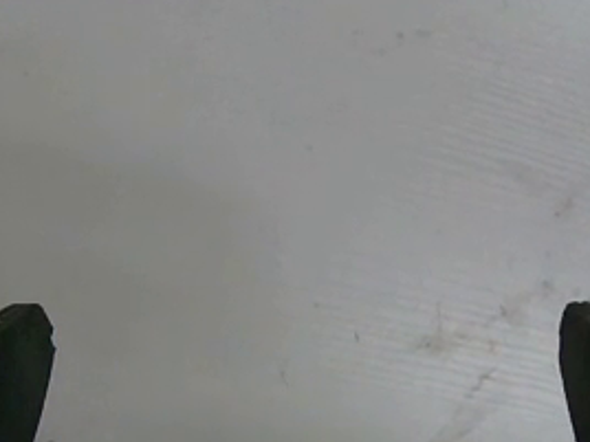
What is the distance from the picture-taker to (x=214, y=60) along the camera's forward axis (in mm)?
331

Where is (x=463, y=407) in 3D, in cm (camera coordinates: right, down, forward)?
(7.3, 8.1, 36.9)

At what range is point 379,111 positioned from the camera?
13.17 inches

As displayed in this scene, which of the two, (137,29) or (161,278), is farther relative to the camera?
(161,278)

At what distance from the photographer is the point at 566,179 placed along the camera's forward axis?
0.34 m

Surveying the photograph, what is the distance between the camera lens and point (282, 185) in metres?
0.34

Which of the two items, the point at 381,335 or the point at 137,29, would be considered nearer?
the point at 137,29

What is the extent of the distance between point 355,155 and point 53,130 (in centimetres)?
11.8

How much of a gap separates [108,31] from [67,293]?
0.354 ft

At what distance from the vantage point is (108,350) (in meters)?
0.36

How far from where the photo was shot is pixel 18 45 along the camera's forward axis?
33.0 cm

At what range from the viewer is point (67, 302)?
358 millimetres

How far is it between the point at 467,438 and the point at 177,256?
149mm

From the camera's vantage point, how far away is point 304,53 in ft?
1.08

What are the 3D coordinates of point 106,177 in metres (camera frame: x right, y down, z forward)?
(-0.074, -0.017, 0.344)

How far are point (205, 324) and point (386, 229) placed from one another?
85 millimetres

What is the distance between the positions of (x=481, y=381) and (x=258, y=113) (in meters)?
0.15

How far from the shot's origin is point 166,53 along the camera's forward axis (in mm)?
330

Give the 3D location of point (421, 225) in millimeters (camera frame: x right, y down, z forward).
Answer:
(51, 2, 347)

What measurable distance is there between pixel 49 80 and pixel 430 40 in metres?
0.15
